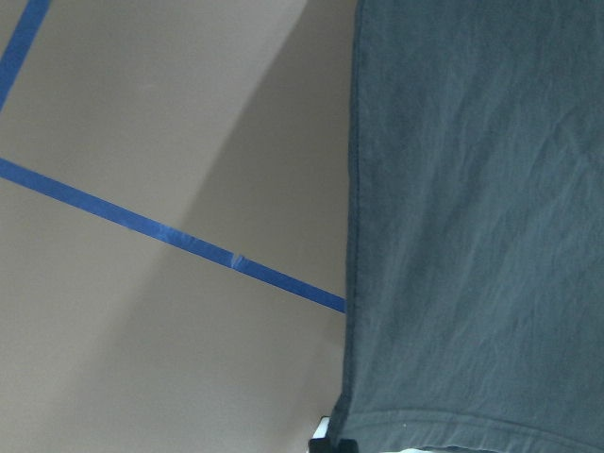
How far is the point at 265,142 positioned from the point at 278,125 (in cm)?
1.3

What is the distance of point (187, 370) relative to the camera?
29.6cm

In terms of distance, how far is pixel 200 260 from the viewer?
0.281m

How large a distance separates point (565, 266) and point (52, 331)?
347mm

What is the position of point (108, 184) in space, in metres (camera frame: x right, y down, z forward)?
(-0.112, -0.026, 0.253)

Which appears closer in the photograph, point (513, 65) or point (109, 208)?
point (109, 208)

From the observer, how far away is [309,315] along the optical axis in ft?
1.021

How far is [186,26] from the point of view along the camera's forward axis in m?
0.248

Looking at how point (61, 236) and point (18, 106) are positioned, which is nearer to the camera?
point (18, 106)

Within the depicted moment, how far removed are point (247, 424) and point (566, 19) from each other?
1.144ft

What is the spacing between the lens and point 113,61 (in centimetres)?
24.1

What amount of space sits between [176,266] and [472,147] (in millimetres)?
199

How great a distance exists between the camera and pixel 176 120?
0.842 feet

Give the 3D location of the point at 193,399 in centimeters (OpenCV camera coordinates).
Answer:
(-7.4, 11.7, 30.1)

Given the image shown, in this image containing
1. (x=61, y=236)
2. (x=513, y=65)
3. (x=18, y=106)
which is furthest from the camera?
(x=513, y=65)

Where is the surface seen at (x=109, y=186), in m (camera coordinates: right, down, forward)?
(-0.112, -0.025, 0.253)

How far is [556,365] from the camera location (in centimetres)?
33.4

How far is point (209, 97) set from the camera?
10.21 inches

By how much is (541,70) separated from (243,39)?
0.191 meters

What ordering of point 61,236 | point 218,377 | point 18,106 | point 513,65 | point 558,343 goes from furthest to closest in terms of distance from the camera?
1. point 558,343
2. point 218,377
3. point 513,65
4. point 61,236
5. point 18,106

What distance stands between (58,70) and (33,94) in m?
0.018

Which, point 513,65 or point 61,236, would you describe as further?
point 513,65

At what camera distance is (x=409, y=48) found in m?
0.255
